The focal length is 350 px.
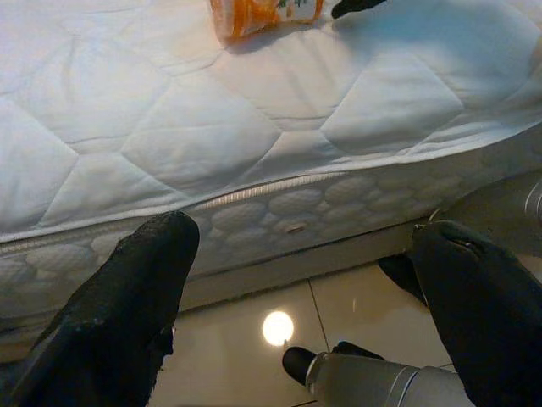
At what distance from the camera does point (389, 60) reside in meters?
0.320

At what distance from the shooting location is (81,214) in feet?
1.095

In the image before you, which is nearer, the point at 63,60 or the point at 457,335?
the point at 457,335

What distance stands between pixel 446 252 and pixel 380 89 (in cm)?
27.1

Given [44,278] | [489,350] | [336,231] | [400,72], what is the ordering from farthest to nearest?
[336,231] → [44,278] → [400,72] → [489,350]

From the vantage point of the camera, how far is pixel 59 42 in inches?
13.58

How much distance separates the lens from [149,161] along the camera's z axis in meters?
0.320

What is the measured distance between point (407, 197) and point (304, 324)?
17.97 inches

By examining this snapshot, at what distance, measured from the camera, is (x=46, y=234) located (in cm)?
34.3

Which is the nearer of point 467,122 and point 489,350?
point 489,350

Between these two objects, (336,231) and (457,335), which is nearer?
(457,335)

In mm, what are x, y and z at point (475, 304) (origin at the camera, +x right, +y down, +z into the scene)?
(42, 21, 73)

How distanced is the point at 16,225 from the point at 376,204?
1.332 feet

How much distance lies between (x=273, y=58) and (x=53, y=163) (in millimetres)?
226

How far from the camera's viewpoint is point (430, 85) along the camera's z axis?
32.3cm

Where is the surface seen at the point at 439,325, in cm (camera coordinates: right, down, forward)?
(4.1, 3.0, 8.6)

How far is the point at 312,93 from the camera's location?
0.319 meters

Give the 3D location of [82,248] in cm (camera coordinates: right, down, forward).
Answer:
(-20.9, 4.7, 37.1)

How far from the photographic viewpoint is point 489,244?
0.077m

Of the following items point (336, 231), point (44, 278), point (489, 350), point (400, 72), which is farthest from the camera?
point (336, 231)

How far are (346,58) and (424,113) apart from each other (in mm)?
91

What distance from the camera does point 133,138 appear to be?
1.035 feet

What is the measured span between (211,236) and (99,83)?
0.200 m
